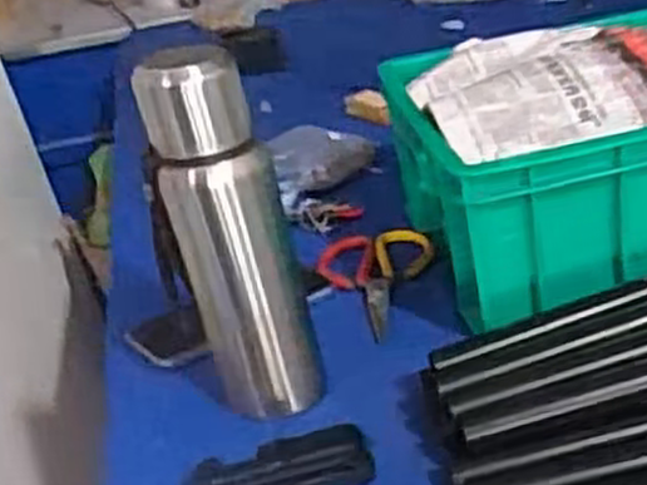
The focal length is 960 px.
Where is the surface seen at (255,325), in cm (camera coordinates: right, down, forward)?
(-4.4, 5.6, 65.9)

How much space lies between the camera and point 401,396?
2.217 feet

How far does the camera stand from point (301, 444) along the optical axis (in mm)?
614

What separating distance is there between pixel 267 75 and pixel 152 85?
2.811 feet

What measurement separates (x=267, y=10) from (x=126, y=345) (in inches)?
41.05

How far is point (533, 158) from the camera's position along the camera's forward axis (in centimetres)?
64.8

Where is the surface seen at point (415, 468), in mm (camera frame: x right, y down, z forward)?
(57, 142, 596)

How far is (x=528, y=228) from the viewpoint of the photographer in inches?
26.74

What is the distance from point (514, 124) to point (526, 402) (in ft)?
0.776

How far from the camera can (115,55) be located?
1874 millimetres

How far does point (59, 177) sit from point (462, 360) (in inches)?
55.15

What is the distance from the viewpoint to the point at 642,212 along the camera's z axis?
2.240 feet

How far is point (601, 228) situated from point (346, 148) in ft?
1.419

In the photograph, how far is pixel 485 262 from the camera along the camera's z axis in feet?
2.252

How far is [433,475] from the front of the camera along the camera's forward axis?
592 mm

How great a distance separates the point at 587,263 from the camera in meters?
0.702

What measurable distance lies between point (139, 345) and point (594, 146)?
389mm

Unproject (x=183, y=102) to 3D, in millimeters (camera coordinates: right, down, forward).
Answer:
(-77, -79, 598)
